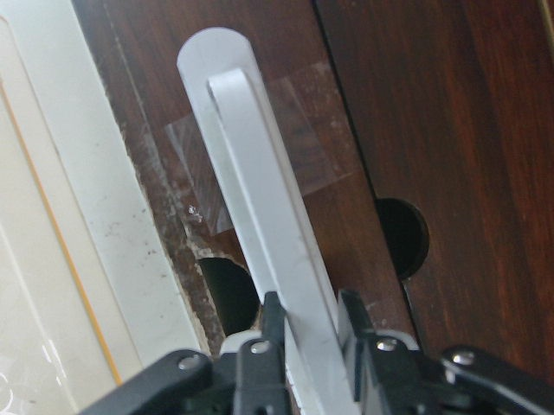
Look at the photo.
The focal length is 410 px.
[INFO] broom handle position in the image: No broom handle in view.
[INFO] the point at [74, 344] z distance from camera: 18 centimeters.
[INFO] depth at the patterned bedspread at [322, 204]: Patterned bedspread not found.
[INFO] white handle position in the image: [252, 173]
